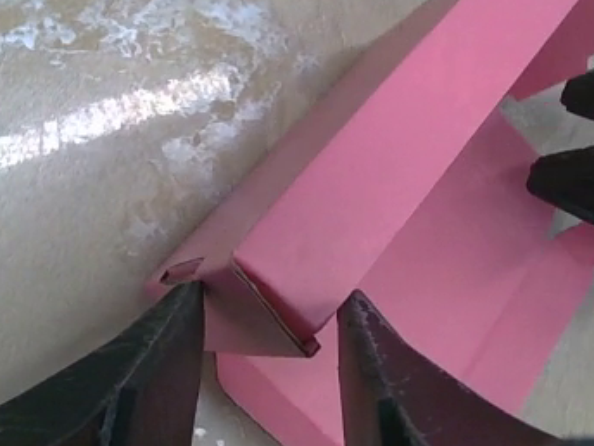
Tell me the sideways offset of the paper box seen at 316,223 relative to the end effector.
right: 1.0 cm
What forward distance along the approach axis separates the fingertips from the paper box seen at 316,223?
0.6 cm
